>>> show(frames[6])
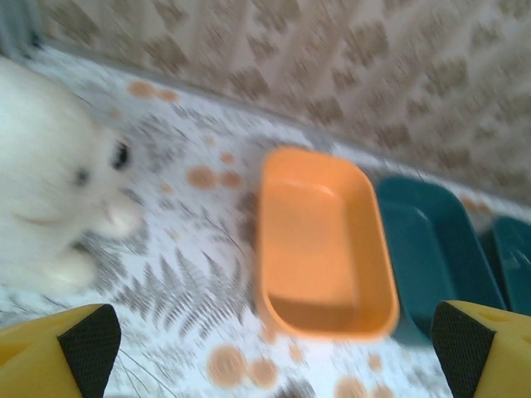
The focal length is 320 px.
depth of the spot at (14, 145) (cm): 18.1
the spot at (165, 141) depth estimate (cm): 46.1
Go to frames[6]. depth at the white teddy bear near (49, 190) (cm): 20.7
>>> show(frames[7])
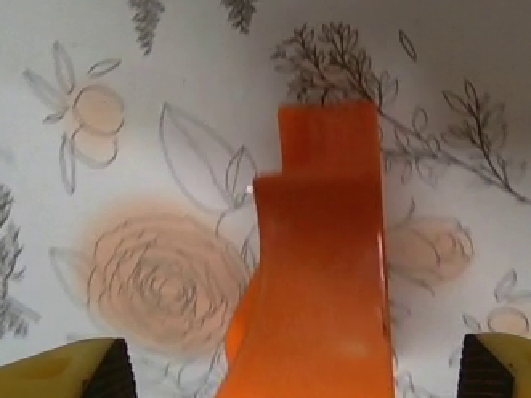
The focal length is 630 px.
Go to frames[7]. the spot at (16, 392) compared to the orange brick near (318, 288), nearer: spot at (16, 392)
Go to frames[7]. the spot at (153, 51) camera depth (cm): 11.9
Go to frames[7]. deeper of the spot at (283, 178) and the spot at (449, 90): spot at (449, 90)
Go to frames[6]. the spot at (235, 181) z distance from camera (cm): 46.3
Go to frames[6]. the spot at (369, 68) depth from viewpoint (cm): 49.9
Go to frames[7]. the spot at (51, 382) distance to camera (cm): 7.9
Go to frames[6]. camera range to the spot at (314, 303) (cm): 40.1
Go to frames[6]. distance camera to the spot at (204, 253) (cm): 39.4
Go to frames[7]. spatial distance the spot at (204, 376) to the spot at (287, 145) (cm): 6.7
